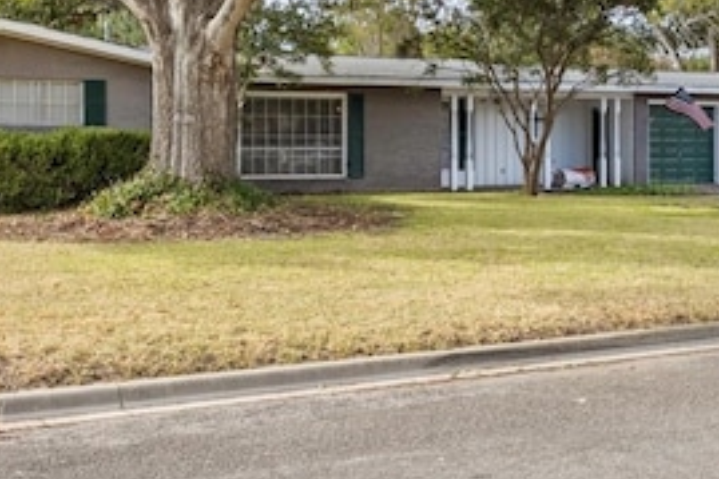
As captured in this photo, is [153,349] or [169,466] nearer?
[169,466]

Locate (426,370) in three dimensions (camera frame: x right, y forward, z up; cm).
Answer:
(41, 654, -78)

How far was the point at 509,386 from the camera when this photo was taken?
6.19 metres

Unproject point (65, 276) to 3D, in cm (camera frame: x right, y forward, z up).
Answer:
(-254, 936, -31)

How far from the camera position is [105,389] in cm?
585

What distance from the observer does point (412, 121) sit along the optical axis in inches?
864

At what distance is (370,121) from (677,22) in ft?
71.3

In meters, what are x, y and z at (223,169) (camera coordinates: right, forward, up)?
(-1.82, 14.25, 0.94)

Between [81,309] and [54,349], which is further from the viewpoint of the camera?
[81,309]

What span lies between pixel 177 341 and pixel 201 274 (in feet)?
9.04

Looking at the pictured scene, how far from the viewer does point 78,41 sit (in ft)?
57.3

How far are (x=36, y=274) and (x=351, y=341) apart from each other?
3925 mm

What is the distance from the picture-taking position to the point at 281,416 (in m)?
5.61

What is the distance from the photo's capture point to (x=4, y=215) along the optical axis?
48.1ft

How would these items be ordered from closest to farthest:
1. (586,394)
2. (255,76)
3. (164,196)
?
(586,394)
(164,196)
(255,76)

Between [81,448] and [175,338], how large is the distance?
1788 millimetres

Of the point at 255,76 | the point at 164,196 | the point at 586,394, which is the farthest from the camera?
the point at 255,76

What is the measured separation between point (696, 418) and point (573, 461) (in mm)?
1009

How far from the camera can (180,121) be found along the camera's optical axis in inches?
557

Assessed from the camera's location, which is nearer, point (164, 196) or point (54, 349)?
point (54, 349)

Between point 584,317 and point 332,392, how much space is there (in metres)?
2.30

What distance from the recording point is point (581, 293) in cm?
851

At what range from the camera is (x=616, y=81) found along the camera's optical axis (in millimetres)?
22969
